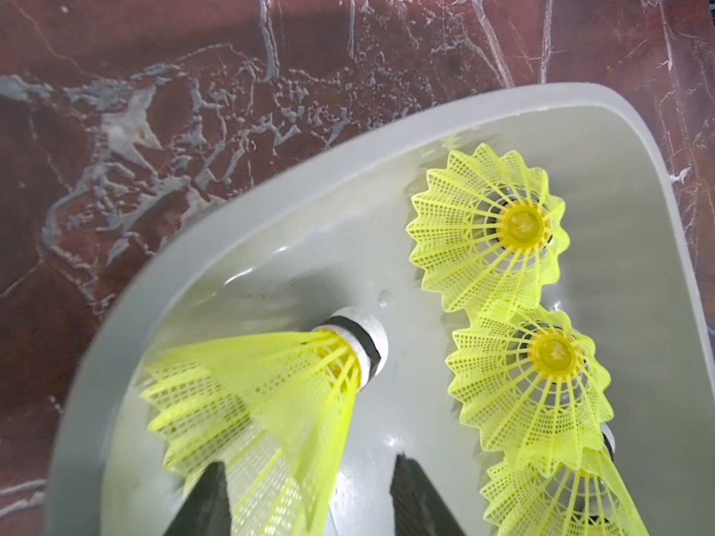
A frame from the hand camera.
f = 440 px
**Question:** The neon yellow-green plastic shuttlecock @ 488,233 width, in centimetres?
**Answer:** 5.8 centimetres or so.

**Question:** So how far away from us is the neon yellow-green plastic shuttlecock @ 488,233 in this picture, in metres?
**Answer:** 0.186 metres, roughly.

